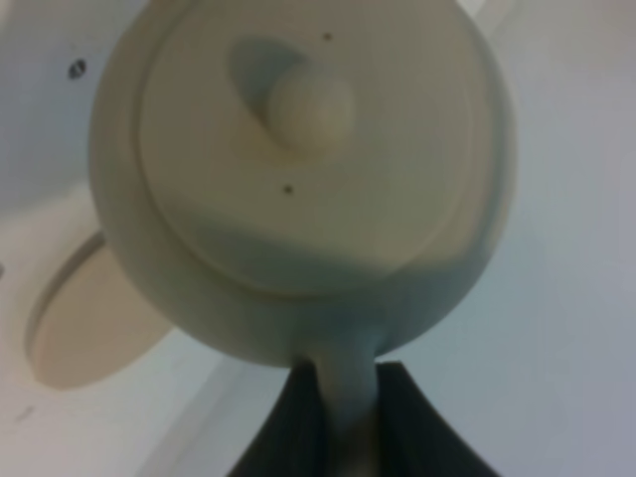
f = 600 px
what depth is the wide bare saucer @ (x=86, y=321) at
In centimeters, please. roughly 27.3 cm
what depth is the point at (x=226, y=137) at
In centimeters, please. roughly 14.9 cm
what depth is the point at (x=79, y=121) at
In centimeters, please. roughly 20.1 cm
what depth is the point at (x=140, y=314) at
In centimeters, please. roughly 31.2 cm
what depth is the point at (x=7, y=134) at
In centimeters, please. roughly 18.2 cm
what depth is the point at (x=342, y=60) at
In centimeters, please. roughly 15.3 cm
